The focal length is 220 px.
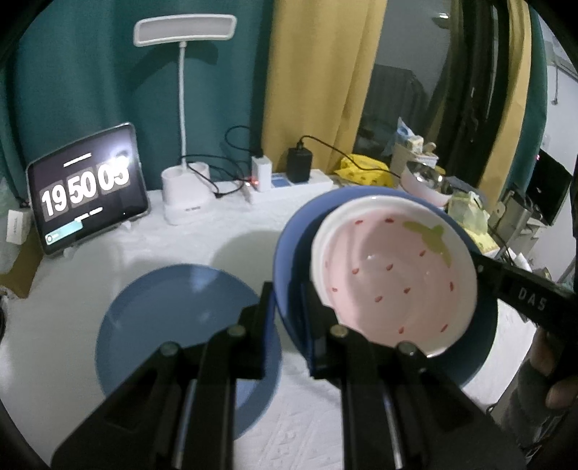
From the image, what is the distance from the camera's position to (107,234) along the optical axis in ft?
0.99

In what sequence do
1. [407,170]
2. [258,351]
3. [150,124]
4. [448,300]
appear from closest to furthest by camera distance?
[258,351]
[448,300]
[150,124]
[407,170]

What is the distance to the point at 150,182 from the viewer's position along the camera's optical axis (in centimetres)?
39.4

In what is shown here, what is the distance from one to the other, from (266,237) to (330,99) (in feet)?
1.00

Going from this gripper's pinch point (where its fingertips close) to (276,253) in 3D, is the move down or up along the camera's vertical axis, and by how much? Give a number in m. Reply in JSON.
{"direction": "up", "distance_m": 0.023}

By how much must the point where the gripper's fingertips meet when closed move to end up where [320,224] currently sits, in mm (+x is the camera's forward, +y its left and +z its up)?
(25, -24, 41)

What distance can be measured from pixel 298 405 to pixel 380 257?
0.16 metres

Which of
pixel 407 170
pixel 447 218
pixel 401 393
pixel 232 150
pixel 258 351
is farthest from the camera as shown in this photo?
pixel 232 150

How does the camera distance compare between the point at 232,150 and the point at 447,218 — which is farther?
the point at 232,150

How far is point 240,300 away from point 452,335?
0.20 meters

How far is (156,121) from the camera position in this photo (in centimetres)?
31.7

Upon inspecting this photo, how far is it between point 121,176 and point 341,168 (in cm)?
46.0

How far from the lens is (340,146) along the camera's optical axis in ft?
1.58

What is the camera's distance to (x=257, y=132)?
44.6 cm

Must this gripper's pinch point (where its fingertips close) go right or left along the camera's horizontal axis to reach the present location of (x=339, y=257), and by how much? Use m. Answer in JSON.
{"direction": "right", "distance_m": 0.040}

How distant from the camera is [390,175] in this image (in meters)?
0.45

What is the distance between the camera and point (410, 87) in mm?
761

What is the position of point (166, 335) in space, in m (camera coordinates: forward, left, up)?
(0.199, 0.133, -0.112)

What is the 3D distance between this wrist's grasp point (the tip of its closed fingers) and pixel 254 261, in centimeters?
18.6

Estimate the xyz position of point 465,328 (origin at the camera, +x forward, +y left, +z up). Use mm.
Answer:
(91, -107, -57)

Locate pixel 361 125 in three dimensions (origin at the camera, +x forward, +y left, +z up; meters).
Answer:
(0.760, -0.294, 0.420)

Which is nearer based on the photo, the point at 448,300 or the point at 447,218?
the point at 448,300

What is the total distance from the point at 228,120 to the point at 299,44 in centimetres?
20.6

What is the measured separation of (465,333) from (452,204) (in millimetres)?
344

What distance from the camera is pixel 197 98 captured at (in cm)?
31.8

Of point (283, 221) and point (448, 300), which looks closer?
point (448, 300)

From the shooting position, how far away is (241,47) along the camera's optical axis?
0.30 meters
